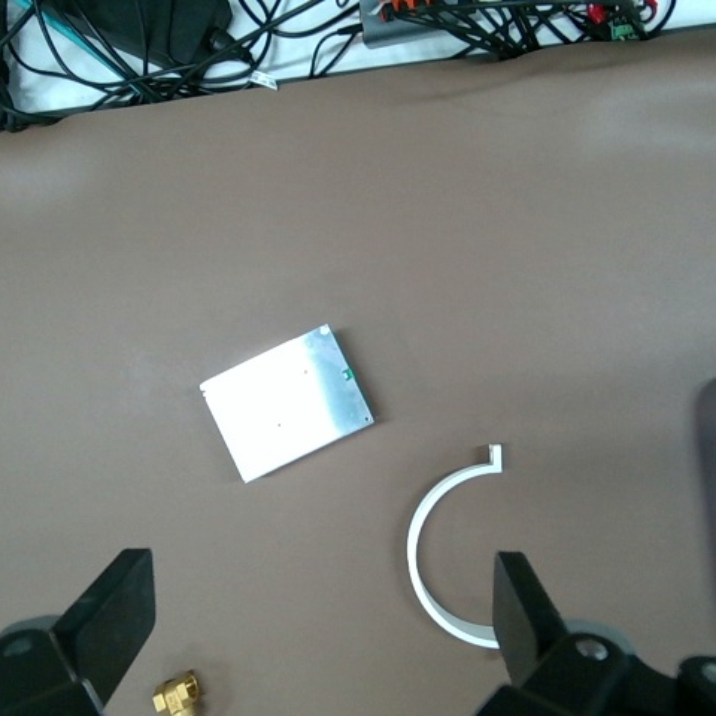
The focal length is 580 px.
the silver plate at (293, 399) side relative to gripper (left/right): left
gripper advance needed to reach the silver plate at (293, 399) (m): 0.357
